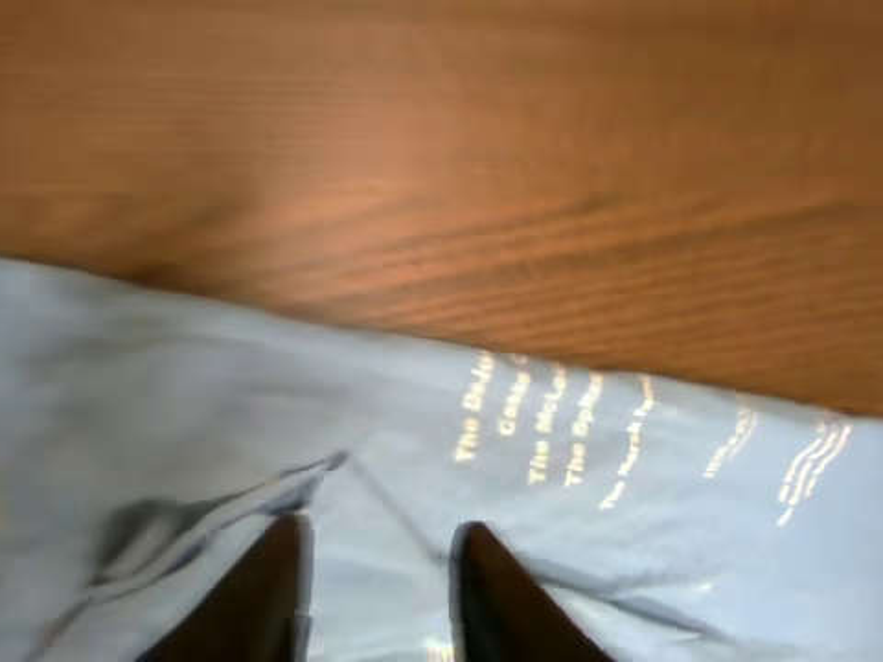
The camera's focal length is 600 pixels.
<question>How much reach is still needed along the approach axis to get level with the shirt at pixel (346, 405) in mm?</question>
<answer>172</answer>
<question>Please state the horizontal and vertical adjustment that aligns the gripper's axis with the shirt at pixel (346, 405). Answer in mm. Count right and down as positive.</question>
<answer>[-18, 86]</answer>
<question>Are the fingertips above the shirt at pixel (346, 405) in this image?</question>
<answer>no</answer>
